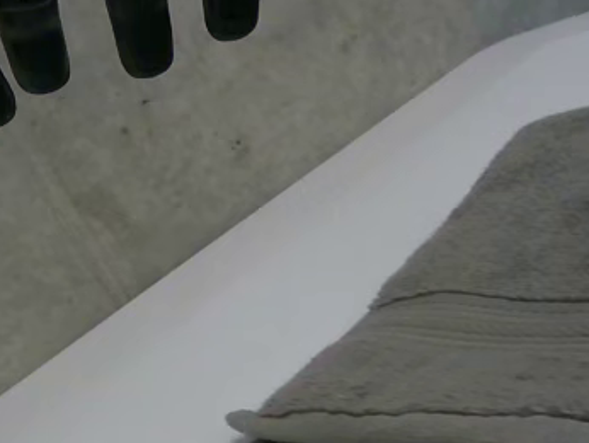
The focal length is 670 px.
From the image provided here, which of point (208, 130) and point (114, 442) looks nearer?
point (114, 442)

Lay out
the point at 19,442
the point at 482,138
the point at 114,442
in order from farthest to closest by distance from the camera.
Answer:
the point at 482,138 > the point at 19,442 > the point at 114,442

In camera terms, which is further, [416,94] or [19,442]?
[416,94]

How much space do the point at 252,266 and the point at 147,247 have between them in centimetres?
17.2

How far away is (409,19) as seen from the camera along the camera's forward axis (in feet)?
3.068

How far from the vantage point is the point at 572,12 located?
113.1 centimetres

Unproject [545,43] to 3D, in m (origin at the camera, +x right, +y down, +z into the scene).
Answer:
(0.295, -0.208, 0.836)

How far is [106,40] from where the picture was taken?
69.8 cm

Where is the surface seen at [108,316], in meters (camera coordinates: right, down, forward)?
(-0.195, 0.099, 0.681)

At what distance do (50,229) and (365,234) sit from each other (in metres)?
0.325

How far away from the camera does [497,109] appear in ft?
2.169

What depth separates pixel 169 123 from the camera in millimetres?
733

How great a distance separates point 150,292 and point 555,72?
1.500 feet

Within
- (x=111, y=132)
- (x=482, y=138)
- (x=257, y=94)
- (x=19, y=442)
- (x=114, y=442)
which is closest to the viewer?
(x=114, y=442)

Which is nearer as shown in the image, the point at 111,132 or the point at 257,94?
the point at 111,132

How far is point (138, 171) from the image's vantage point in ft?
2.334

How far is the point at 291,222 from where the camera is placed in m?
0.661

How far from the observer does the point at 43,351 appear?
25.29 inches

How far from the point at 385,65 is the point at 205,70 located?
0.872 feet

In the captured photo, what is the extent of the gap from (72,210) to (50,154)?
2.32 inches

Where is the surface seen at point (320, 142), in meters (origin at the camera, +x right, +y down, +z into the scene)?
(0.031, -0.096, 0.845)

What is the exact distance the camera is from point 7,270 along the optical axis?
631mm

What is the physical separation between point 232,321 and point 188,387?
80 mm
